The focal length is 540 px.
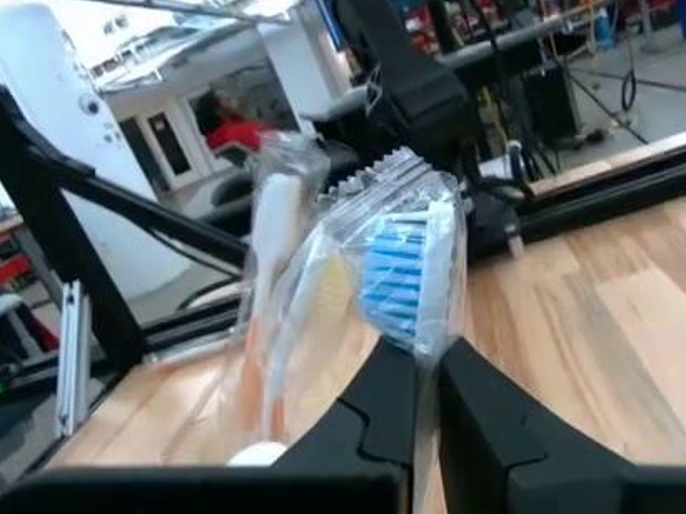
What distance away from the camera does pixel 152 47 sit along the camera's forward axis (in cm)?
499.3

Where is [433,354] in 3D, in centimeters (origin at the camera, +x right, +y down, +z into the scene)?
(1.6, 1.7, 9.1)

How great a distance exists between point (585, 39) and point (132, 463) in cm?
662.1

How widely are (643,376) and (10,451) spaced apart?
196.9 cm

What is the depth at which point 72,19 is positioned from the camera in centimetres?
458.4

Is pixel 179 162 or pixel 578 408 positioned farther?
pixel 179 162

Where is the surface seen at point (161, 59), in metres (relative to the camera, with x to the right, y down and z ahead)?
(-1.661, -1.816, 5.030)

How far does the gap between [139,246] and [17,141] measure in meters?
4.00

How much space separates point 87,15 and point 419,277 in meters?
5.49

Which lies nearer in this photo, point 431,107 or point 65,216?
point 431,107

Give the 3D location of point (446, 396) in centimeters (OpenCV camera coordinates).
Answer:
(1.6, 2.2, 8.3)

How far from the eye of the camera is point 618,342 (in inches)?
11.72

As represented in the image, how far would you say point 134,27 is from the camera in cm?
490.8

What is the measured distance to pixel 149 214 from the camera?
52.6 cm

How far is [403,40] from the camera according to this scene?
0.45 m

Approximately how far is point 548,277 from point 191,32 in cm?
534.3

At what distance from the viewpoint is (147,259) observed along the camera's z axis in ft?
14.25

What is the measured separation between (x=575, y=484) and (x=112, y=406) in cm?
53.6

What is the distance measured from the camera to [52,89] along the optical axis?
3.94 metres

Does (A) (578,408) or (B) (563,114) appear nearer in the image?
(A) (578,408)

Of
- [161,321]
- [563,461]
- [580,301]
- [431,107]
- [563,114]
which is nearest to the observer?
[563,461]

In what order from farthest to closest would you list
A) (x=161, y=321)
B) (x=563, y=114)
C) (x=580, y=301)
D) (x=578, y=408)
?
(x=563, y=114), (x=161, y=321), (x=580, y=301), (x=578, y=408)

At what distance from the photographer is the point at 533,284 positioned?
40.2 centimetres
